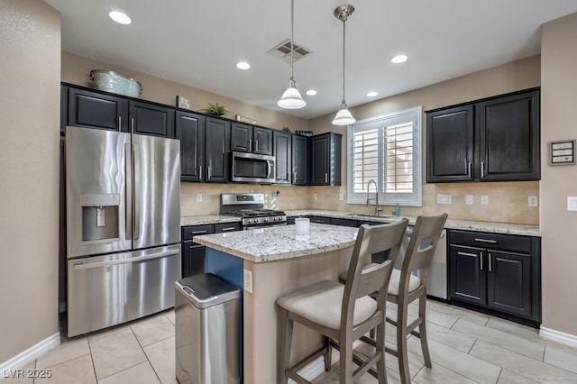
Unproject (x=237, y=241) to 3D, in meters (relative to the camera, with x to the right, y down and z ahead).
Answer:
(-0.34, 0.32, 1.73)

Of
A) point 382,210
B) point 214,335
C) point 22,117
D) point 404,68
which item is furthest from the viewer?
point 382,210

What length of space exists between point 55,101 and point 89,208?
3.19 feet

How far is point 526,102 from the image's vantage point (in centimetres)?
265

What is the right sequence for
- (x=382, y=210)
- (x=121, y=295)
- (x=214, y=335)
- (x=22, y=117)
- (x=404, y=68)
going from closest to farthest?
(x=214, y=335)
(x=22, y=117)
(x=121, y=295)
(x=404, y=68)
(x=382, y=210)

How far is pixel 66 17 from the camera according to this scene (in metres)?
2.34

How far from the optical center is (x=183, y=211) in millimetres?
3795

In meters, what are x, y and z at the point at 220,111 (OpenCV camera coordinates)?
(-1.00, -1.18, 3.83)

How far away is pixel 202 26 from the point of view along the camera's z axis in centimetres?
248

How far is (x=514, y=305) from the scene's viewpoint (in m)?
2.61

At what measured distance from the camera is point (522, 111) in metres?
2.68

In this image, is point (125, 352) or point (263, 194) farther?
point (263, 194)

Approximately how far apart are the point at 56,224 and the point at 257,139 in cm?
275

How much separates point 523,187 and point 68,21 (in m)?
4.99

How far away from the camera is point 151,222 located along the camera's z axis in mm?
2771

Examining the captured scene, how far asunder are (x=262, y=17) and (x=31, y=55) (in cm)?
191

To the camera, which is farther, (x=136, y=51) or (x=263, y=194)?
(x=263, y=194)

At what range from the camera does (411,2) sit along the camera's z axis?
2.14m

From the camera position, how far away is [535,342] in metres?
2.32

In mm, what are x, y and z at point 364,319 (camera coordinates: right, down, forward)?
(406, 680, 1396)

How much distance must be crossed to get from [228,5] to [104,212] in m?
2.18

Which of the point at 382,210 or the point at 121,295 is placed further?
the point at 382,210

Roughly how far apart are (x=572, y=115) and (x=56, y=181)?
4.56 metres
